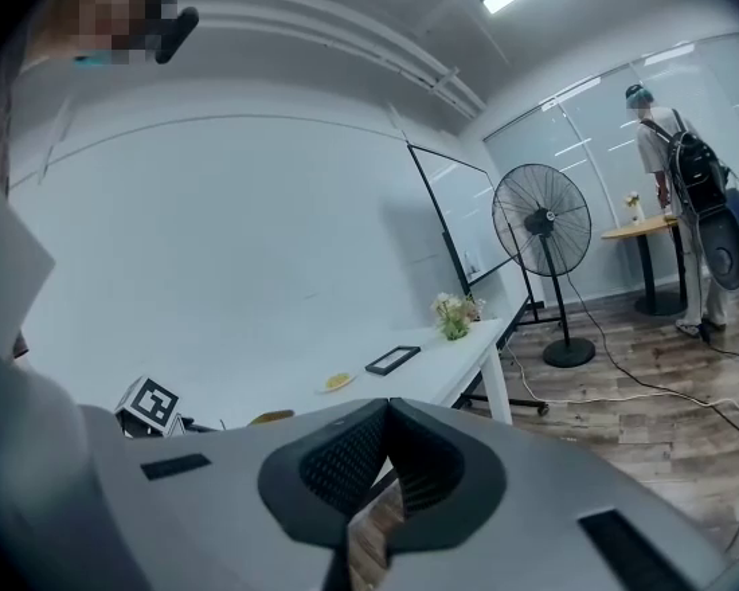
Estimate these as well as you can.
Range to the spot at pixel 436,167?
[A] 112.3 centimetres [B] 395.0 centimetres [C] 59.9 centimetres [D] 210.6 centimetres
A
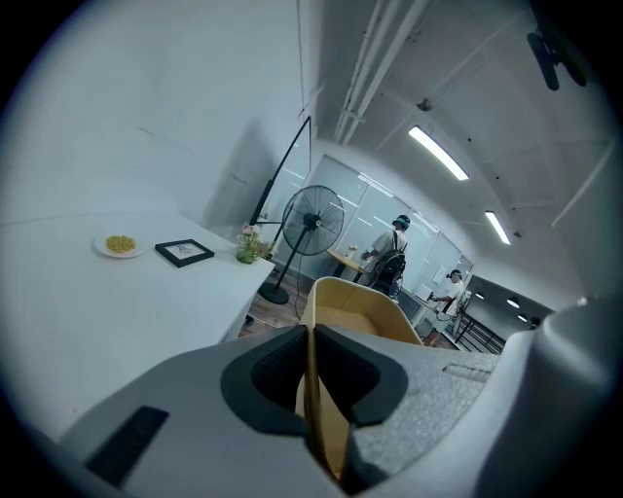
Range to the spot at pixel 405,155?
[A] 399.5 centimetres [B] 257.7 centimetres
B
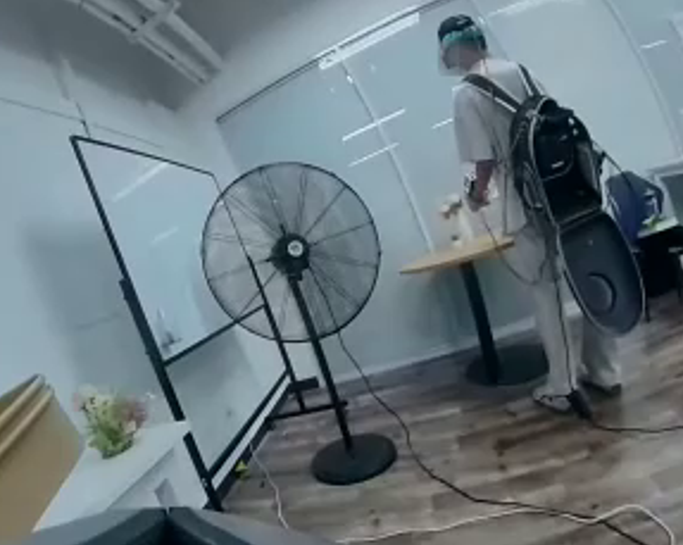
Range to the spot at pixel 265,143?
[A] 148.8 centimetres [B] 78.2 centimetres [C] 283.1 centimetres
C
